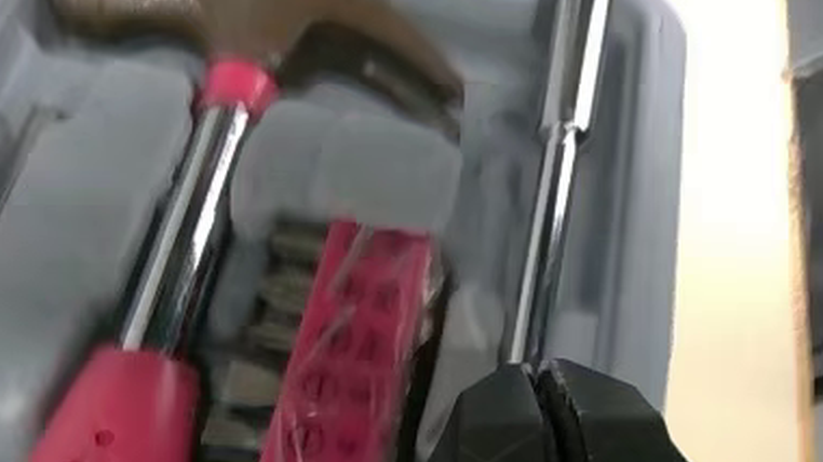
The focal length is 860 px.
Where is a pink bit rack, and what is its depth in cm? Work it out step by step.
Position in the image: (342, 370)
Opposite edges: (283, 369), (405, 397)
Span in pixels = sqrt((405 - 283)^2 + (397 - 369)^2) = 125 px
True span ≈ 1.7 cm
Depth = focal length * true span / span in pixels = 860 * 1.7 / 125 = 11.7 cm
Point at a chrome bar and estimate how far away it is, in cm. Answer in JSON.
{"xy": [558, 156], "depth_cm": 13.8}
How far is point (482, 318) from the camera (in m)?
0.12
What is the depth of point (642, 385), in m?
0.12
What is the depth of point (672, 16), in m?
0.15
